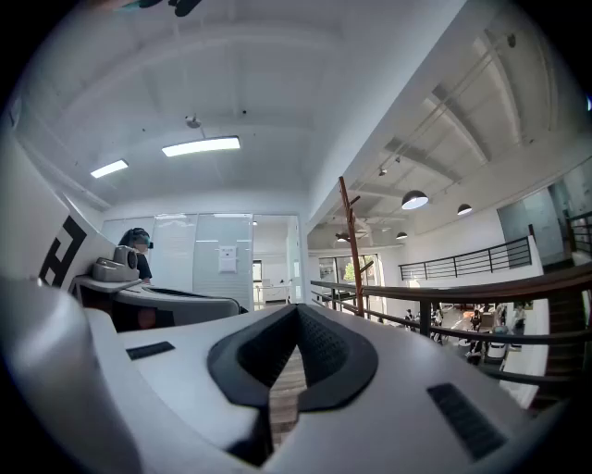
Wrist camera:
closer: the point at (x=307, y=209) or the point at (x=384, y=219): the point at (x=307, y=209)
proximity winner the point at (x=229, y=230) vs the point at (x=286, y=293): the point at (x=229, y=230)
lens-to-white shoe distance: not in the image
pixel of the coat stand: (x=353, y=245)
